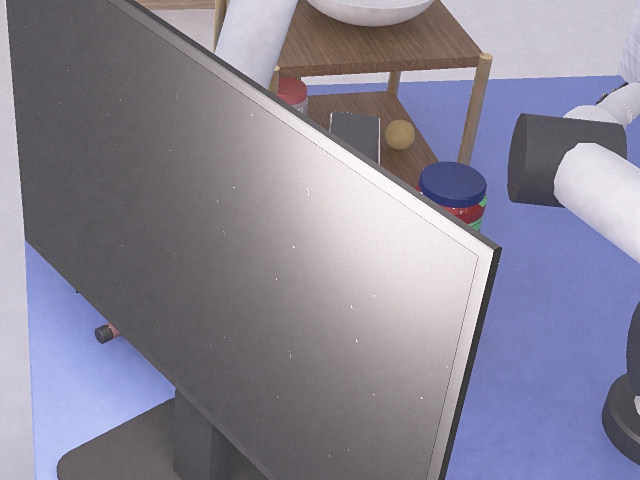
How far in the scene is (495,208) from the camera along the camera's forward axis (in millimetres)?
1500

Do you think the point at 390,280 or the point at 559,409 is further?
the point at 559,409

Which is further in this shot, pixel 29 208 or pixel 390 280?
pixel 29 208

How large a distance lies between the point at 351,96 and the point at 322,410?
0.937m

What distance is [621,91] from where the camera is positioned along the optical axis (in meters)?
1.311

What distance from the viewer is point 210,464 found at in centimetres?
100.3

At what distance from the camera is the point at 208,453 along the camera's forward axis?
99.7 cm

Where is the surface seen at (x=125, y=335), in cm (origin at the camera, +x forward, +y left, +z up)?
(102.0, 18.0, -8.8)

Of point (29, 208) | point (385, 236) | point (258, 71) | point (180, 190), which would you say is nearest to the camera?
point (385, 236)

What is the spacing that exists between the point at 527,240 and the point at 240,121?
0.771 meters

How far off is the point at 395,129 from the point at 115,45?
29.14 inches

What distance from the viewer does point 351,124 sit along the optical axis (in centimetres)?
159.4

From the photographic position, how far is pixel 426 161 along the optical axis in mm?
1550

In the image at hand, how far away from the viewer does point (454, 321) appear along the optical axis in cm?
65.8

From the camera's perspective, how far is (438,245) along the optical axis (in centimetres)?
64.5

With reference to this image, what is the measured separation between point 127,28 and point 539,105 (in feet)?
3.416

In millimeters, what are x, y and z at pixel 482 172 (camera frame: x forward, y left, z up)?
(1569, -231, 96)

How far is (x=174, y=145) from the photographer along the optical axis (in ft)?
2.732

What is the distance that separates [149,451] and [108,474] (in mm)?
48

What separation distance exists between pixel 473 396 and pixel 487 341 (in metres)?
0.096

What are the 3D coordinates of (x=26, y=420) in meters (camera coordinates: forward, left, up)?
(2.186, 0.582, -0.358)

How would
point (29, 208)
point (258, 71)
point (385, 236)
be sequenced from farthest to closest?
1. point (258, 71)
2. point (29, 208)
3. point (385, 236)
